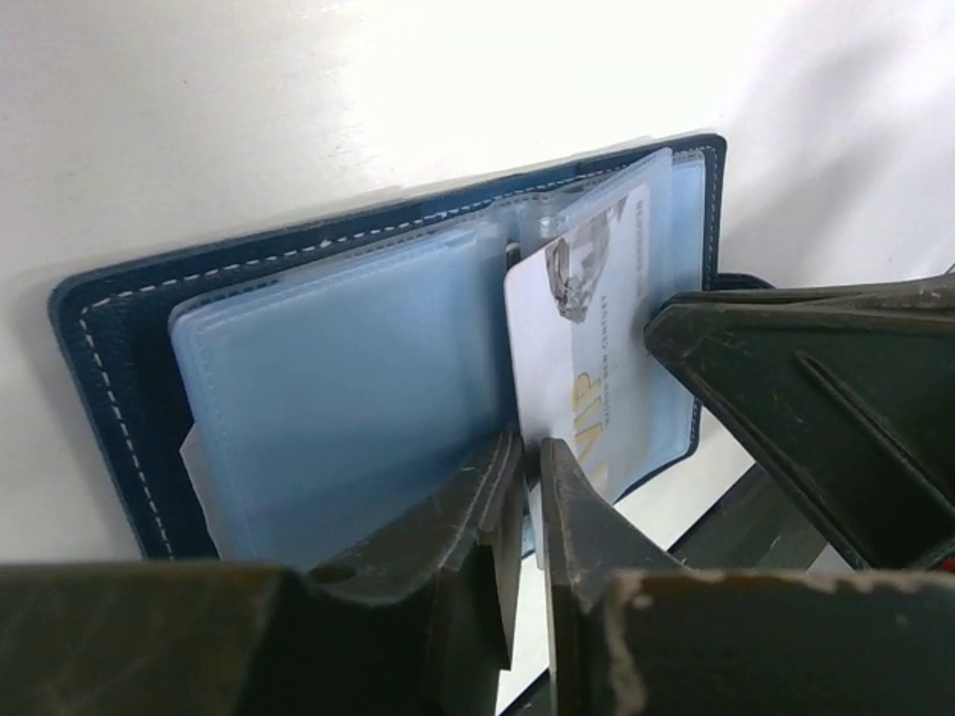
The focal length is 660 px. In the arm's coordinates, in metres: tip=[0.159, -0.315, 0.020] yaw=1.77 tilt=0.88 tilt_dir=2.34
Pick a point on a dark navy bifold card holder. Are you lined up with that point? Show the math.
Dark navy bifold card holder: at (310, 339)
Spot straight below the gripper: (491, 425)
Offset right in the picture ≈ -0.043 m
Offset up in the picture ≈ 0.038 m
Picture right, in the arm's axes = (cos(yaw), sin(yaw)) = (cos(1.77), sin(1.77)) = (-0.198, 0.980)
Picture up, in the arm's axes = (-sin(yaw), cos(yaw)) = (-0.980, -0.198)
Move = offset right · picture right + offset up · picture up = -0.043 · (-0.198, 0.980) + 0.038 · (-0.980, -0.198) = (-0.029, -0.050) m
Target = tip + move = (0.159, -0.315) + (-0.029, -0.050) = (0.130, -0.365) m
Distance to move = √((-0.029)² + (-0.050)²) = 0.058 m
Lined up (within 0.02 m)? 0.058 ≥ 0.02, so no
